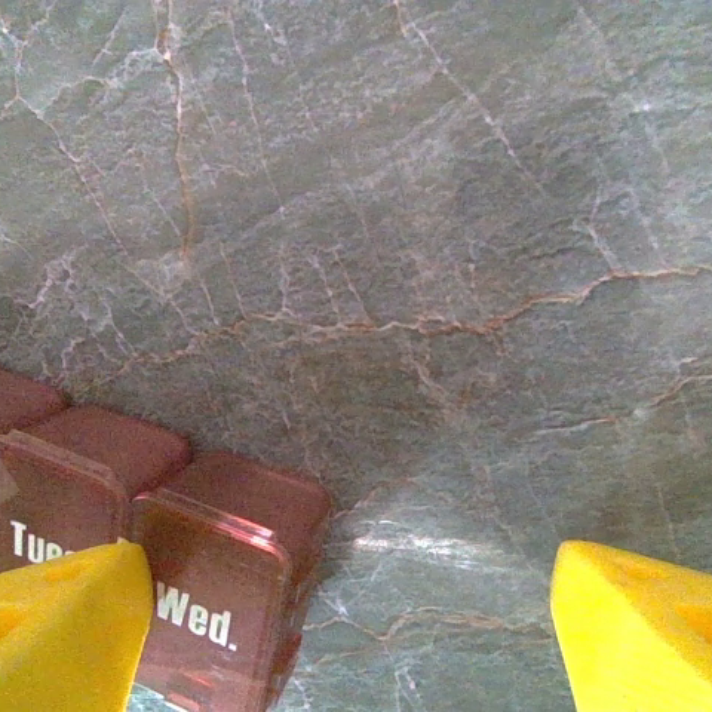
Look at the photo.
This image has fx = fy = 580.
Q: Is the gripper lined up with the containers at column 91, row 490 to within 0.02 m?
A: nope
